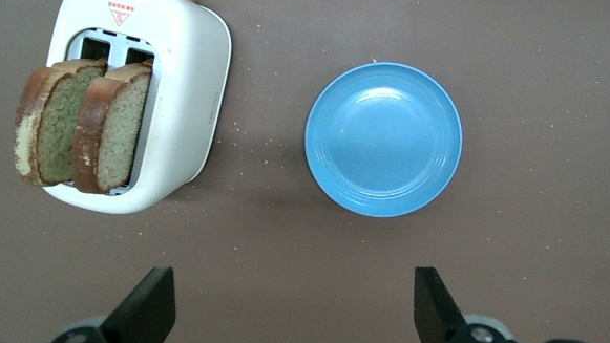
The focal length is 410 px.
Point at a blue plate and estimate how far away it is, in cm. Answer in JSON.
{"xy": [383, 140], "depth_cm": 52.7}
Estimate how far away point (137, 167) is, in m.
0.378
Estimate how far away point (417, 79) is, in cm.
50.4
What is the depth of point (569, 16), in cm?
51.8
